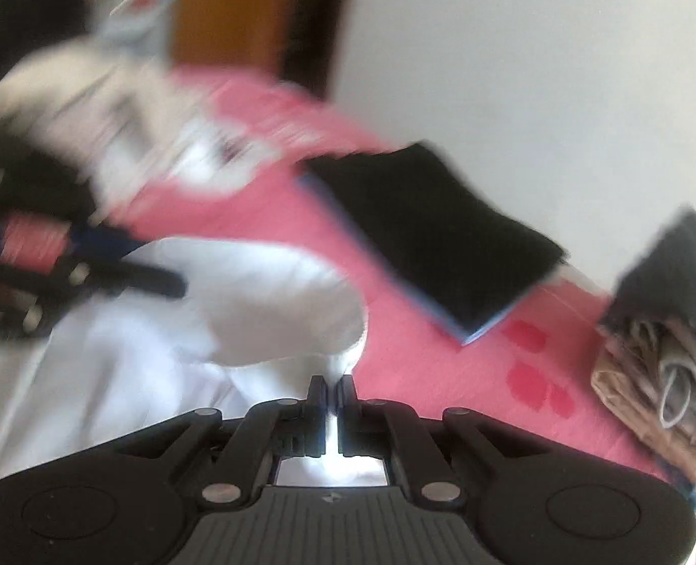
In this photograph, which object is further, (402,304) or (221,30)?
(221,30)

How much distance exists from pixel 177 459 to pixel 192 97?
0.542 m

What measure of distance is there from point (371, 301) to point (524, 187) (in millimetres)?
1047

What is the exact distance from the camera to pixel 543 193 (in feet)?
3.563

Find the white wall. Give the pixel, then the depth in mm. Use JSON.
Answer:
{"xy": [536, 51], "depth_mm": 918}

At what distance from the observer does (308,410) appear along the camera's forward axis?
9.4 cm

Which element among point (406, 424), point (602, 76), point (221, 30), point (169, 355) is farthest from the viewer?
point (221, 30)

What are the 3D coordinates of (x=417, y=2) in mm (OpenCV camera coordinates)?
(284, -1099, 1156)

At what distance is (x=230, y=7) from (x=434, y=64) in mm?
1209

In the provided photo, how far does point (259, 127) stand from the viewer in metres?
0.569

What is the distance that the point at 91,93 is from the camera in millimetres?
297

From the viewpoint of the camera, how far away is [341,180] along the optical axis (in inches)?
16.59

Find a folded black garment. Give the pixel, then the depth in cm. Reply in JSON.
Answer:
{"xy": [436, 237], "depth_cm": 38.2}

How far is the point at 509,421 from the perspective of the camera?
25.0cm

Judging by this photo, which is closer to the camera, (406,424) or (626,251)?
(406,424)

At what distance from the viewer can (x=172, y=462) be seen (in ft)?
0.196

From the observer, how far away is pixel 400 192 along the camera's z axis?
0.423m

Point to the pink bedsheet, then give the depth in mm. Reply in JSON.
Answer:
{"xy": [436, 378], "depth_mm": 272}

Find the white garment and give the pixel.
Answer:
(255, 297)

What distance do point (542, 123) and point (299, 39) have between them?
1815 millimetres

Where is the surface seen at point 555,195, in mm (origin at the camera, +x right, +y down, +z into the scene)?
(668, -282, 1056)
